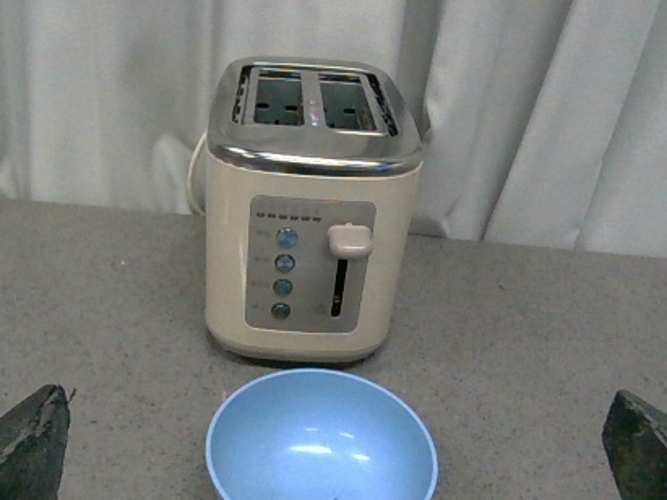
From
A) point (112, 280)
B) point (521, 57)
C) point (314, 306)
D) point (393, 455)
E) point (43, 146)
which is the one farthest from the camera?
point (43, 146)

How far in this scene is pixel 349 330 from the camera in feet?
1.617

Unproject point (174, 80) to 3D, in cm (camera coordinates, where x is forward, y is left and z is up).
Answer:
(67.8, 16.7, 17.7)

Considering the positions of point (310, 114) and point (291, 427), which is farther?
point (310, 114)

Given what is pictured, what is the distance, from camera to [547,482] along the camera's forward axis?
447 millimetres

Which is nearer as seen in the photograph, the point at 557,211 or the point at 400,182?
the point at 400,182

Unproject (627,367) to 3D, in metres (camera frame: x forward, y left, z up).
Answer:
(0.572, -0.250, -0.101)

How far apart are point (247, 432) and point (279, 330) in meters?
0.097

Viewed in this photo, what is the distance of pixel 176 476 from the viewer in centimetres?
40.9

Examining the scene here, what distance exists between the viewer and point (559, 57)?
62.2 centimetres

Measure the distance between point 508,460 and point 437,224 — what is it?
1.056ft

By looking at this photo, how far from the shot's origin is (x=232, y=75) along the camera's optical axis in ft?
1.865

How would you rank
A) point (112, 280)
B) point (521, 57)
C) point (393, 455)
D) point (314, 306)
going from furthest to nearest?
point (521, 57)
point (112, 280)
point (314, 306)
point (393, 455)

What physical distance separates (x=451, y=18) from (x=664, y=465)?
56.7 centimetres

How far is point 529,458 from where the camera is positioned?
1.525ft

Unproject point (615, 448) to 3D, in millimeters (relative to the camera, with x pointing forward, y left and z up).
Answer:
(98, -41, -29)

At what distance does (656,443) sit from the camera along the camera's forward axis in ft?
0.291

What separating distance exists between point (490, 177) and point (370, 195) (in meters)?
0.315

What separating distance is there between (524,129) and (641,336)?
0.231 metres

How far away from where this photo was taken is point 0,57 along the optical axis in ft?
2.171

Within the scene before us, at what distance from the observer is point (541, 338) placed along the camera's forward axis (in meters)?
0.595

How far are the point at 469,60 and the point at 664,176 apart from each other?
251 mm
